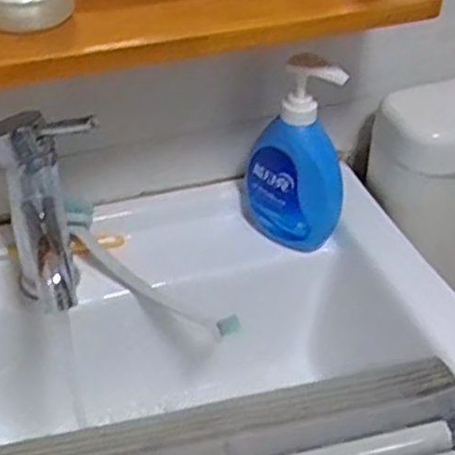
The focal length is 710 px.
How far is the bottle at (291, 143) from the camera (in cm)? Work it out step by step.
Edge pixels: (300, 53), (291, 249)
Physical size ≈ 20.0 cm
Size in the image = √((300 − 291)² + (249 − 53)²) = 196 px
Distance = focal length × physical size ÷ size in the image = 710 × 20.0 ÷ 196 = 72.4 cm
